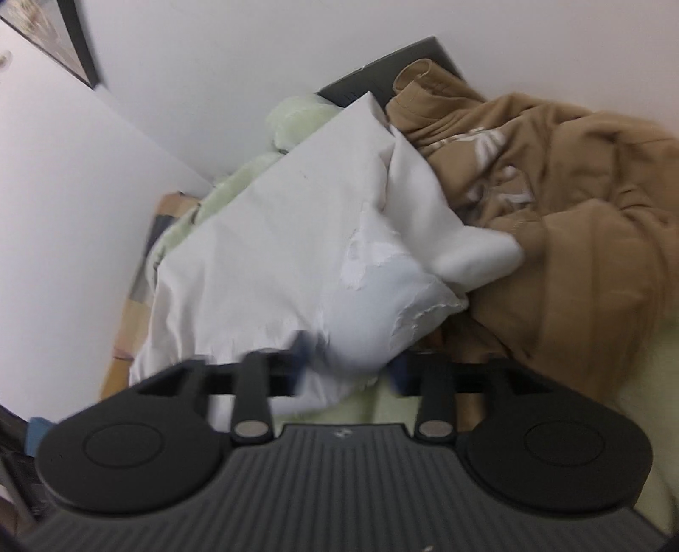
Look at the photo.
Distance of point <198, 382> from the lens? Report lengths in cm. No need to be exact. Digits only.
7

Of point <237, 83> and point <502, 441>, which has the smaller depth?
point <502, 441>

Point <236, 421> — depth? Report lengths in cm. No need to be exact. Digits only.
6

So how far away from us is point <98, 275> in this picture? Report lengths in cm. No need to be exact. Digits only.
98

